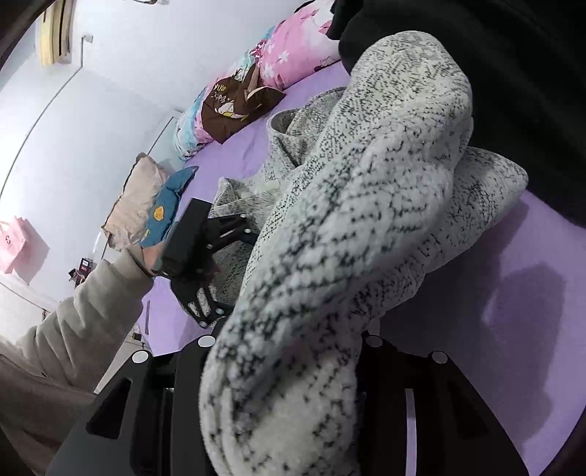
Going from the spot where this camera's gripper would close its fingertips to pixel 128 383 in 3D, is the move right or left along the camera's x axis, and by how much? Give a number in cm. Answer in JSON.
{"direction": "left", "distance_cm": 5.8}

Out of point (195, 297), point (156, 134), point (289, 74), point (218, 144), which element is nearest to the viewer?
point (195, 297)

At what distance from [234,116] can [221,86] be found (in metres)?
0.23

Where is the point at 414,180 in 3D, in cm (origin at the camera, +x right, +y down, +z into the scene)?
(4.1, -2.2, 6.5)

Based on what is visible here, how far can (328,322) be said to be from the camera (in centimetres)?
6.4

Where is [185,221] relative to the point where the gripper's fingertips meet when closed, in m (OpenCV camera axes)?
(-0.138, -0.068, 0.143)

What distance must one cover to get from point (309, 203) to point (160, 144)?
5.701 feet

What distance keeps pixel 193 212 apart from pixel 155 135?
1.58m

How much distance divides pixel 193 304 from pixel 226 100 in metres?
0.83

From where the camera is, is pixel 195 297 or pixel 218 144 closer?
pixel 195 297

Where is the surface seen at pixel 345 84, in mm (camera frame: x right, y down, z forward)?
(121, -354, 396)

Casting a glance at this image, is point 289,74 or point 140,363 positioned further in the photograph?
point 289,74

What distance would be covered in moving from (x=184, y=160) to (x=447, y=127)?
1.64 m

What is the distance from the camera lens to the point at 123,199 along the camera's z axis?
1.11 m

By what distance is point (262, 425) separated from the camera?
46 millimetres

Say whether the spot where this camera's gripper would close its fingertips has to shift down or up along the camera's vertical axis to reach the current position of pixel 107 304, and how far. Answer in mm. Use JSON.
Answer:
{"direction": "down", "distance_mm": 51}

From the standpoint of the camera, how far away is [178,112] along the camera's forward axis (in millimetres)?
1411

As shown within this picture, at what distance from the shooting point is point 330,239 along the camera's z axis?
0.06 m

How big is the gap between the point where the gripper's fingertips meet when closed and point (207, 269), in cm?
20.7

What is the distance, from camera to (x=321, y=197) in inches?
2.69

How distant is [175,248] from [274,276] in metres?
0.24

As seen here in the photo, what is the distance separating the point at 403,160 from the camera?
0.218 feet

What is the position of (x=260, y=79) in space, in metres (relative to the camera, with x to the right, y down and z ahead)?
(-0.105, -0.586, 0.639)

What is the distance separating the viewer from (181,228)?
26.8cm

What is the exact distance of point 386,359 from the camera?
0.07 metres

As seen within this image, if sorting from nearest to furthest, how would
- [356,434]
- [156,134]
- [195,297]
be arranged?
[356,434], [195,297], [156,134]

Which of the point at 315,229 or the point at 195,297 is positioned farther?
the point at 195,297
